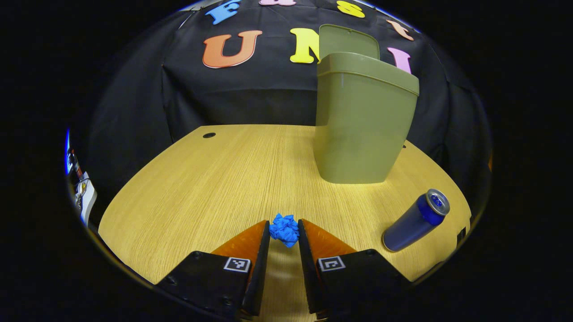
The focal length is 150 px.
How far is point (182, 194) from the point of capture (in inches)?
8.28

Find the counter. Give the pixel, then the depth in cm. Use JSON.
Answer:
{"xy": [215, 179], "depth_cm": 25.8}

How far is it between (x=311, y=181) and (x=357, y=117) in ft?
0.510

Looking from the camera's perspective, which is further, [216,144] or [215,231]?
[216,144]

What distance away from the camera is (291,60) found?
0.485 m

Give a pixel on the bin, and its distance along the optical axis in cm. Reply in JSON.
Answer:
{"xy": [361, 120], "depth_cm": 19.0}

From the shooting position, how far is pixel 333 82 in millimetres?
171

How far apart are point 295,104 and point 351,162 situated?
0.485 meters

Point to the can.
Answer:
(414, 221)

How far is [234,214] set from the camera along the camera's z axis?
0.193 meters

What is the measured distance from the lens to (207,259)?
58mm

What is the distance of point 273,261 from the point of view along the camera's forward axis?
5.27 inches

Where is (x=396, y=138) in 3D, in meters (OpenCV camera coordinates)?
(0.209, -0.055, 0.203)

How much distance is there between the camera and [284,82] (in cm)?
54.5

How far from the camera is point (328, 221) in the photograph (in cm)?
18.9

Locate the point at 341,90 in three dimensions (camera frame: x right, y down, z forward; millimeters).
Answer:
(82, -122, 169)

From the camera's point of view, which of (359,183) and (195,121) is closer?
(359,183)

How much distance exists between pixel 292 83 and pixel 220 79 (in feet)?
1.106

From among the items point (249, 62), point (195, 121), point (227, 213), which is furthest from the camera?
point (195, 121)

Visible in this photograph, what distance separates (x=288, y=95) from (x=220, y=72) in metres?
0.352

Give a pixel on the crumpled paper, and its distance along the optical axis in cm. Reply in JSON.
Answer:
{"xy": [284, 229], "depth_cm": 12.5}
